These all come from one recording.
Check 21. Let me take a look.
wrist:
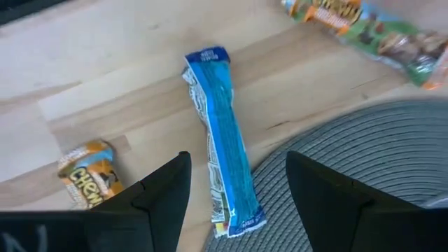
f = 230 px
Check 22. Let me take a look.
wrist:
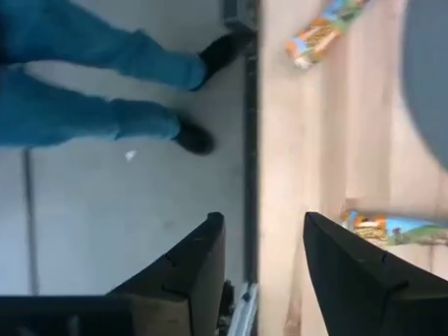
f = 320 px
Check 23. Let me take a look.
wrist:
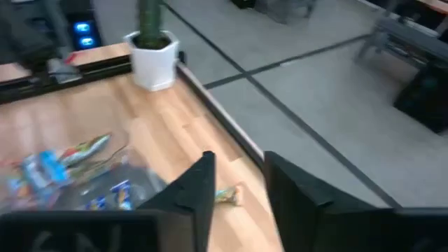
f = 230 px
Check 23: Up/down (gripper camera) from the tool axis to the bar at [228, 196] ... down
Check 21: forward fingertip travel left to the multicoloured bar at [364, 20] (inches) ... 2.6
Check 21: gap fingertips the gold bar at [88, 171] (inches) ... 4.3
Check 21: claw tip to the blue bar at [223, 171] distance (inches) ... 1.6
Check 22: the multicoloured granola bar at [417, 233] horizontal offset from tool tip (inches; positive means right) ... 6.1
